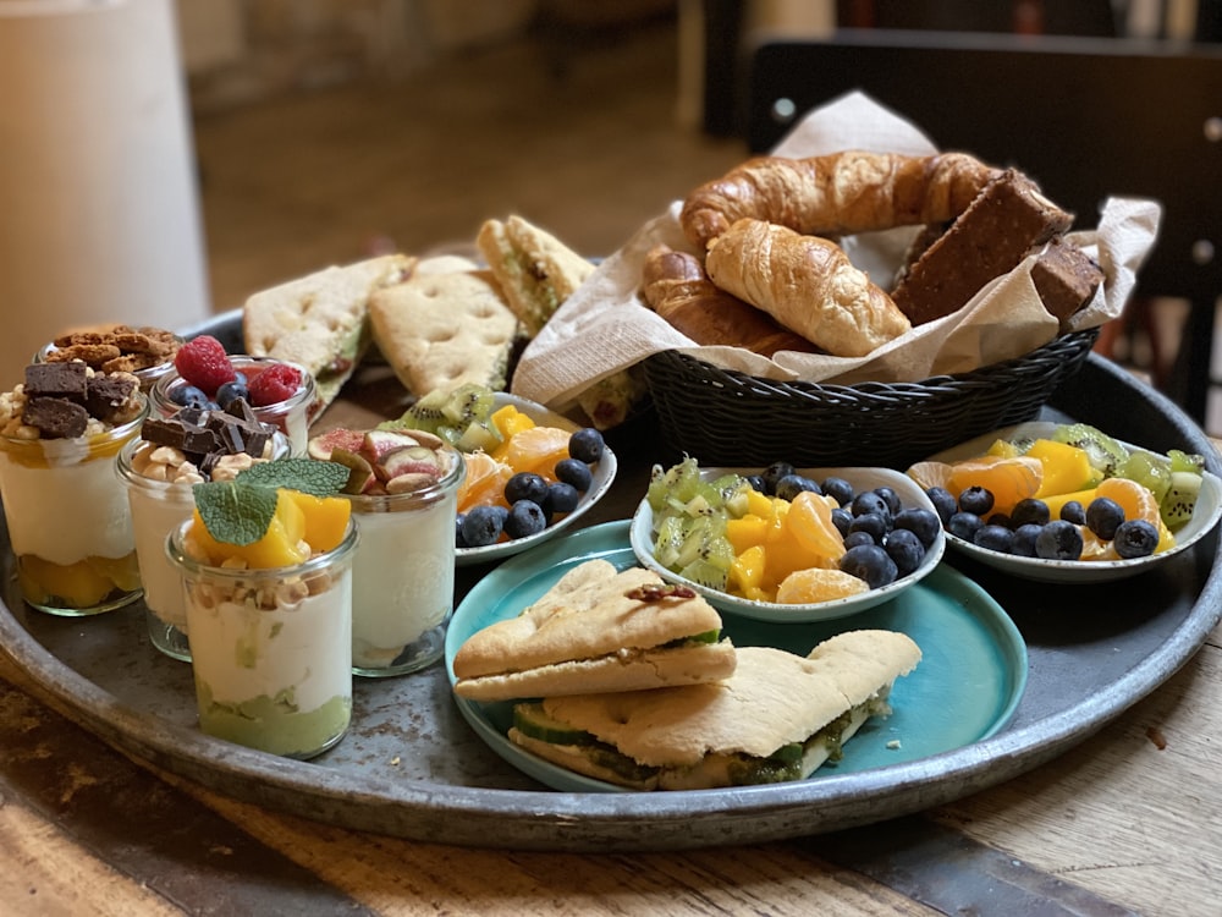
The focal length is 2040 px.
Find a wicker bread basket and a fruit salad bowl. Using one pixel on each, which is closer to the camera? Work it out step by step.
Wicker bread basket: at (849, 412), depth ≈ 86.3 cm
Fruit salad bowl: at (798, 609), depth ≈ 77.7 cm
Comparison: 77.7 < 86.3
Answer: fruit salad bowl
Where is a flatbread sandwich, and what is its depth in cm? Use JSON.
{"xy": [726, 718], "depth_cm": 71.0}
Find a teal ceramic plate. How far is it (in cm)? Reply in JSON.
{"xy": [920, 698], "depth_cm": 76.7}
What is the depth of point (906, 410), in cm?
86.6
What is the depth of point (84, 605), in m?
0.815
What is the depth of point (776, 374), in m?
0.880
